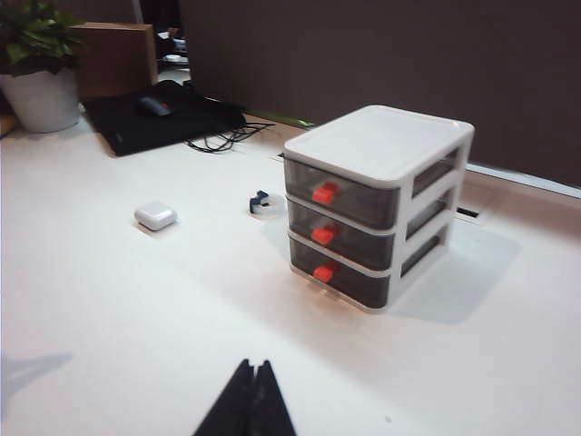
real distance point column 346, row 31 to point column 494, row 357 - 22.0 in
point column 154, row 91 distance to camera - 42.8 in
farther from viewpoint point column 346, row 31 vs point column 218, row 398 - point column 346, row 31
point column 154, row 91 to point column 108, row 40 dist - 6.6 in
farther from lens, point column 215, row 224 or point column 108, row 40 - point column 108, row 40
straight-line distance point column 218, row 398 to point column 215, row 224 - 11.1 in
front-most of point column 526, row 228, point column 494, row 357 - point column 494, row 357
